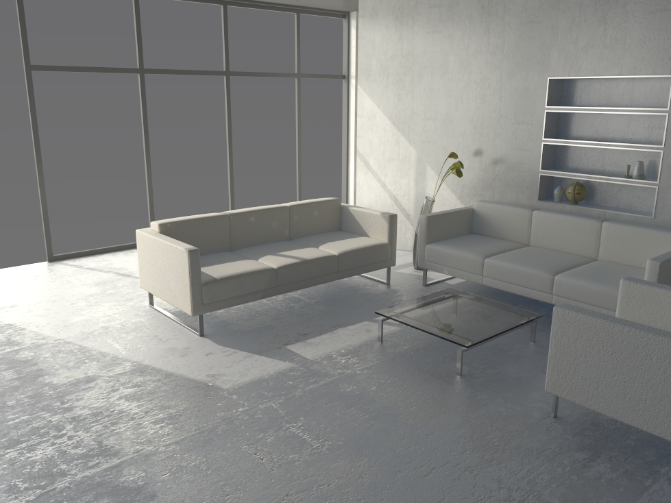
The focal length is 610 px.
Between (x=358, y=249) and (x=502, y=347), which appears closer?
(x=502, y=347)

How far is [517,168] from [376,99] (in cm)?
179

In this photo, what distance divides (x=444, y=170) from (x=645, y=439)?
3366 millimetres

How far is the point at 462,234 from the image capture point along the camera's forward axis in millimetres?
5218

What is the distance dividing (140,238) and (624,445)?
10.7ft

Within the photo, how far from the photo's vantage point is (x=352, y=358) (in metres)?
3.65

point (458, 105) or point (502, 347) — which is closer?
point (502, 347)

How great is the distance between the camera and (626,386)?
2604 millimetres

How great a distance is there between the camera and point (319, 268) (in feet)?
14.7

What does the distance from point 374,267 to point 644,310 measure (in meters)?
2.18

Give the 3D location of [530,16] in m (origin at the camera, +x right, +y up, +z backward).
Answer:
(1.55, 1.86, -4.82)

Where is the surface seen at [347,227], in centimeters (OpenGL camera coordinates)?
(10, 21, -533)

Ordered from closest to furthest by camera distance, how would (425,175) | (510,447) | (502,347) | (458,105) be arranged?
(510,447) < (502,347) < (458,105) < (425,175)

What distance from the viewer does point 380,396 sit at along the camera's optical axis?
10.5 feet

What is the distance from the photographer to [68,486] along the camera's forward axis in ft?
8.03

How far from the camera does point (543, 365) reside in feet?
11.7

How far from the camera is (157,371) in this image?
3.47m

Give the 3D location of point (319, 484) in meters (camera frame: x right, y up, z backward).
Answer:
(-0.06, -0.95, -2.47)

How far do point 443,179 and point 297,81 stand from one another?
8.74 ft

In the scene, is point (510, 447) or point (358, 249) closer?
point (510, 447)

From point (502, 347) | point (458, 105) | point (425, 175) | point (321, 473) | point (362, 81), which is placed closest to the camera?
point (321, 473)

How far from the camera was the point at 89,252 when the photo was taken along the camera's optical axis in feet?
19.4

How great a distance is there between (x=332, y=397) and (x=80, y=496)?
1281 mm
